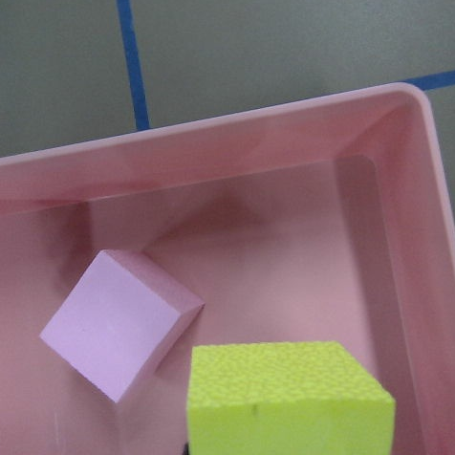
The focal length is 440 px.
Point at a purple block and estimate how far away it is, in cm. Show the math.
Position in the image: (122, 316)
Endpoints: (80, 372), (160, 267)
Size in the image = √((160 - 80)² + (372 - 267)²) = 132 px
True size ≈ 8.1 cm
Depth = focal length × true size / size in the image = 440 × 8.1 / 132 = 27.0 cm
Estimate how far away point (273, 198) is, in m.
0.306
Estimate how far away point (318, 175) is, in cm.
30.3
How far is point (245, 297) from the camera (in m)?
0.304
